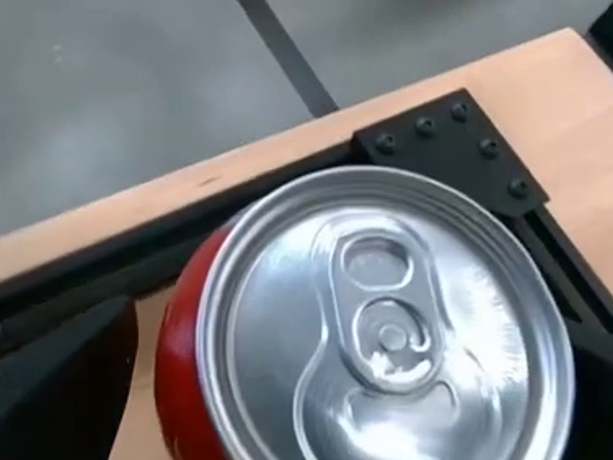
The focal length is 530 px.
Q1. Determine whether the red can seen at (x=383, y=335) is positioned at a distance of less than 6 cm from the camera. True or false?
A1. False.

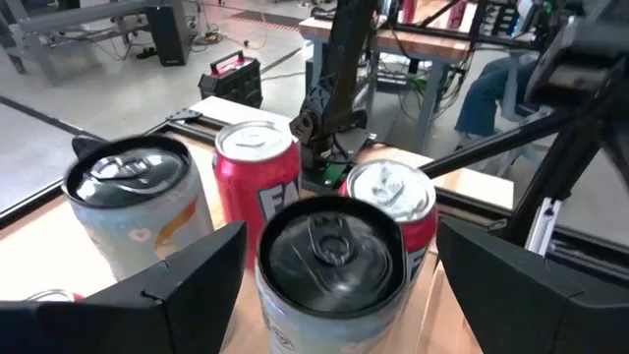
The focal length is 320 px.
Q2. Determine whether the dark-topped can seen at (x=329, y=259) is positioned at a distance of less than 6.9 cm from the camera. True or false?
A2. False.

